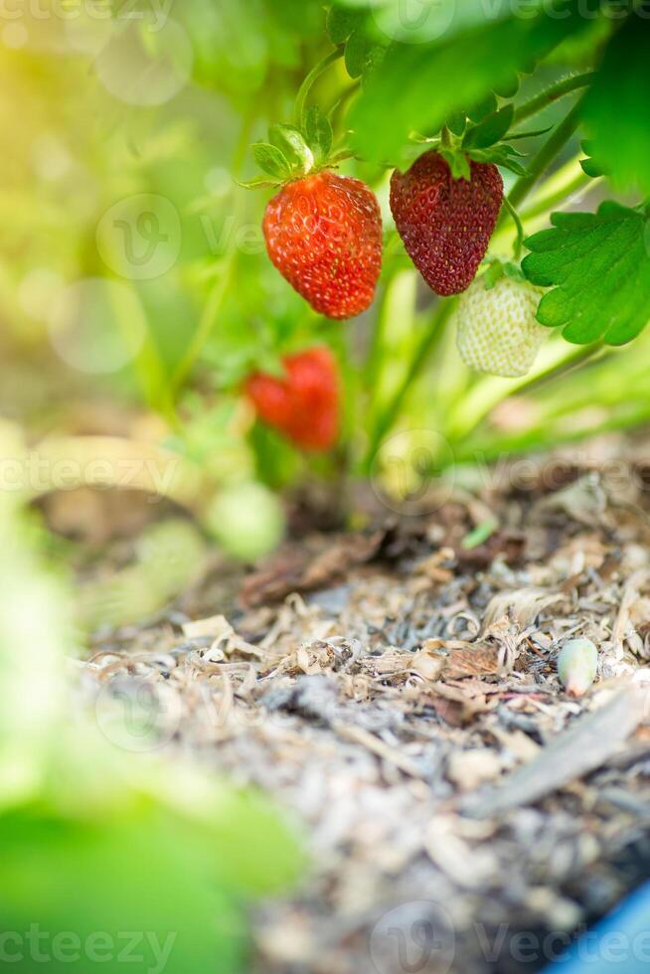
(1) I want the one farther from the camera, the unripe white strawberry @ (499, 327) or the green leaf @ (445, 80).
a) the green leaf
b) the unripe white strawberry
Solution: b) the unripe white strawberry
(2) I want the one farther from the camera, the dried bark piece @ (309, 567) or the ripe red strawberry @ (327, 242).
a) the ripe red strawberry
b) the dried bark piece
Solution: b) the dried bark piece
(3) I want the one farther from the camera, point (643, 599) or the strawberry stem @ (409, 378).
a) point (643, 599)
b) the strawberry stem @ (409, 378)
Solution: b) the strawberry stem @ (409, 378)
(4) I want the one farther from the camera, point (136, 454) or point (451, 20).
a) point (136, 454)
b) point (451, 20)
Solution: a) point (136, 454)
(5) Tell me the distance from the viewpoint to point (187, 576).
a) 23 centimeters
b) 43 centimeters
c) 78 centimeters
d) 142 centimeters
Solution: b) 43 centimeters
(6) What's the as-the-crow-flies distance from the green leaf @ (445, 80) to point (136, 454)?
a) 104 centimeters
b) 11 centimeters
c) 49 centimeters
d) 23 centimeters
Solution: d) 23 centimeters
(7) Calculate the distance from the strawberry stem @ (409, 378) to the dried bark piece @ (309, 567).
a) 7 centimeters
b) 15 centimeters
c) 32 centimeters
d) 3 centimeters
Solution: a) 7 centimeters
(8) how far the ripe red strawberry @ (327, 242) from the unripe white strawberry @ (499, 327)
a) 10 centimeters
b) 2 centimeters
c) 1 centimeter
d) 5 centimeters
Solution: d) 5 centimeters
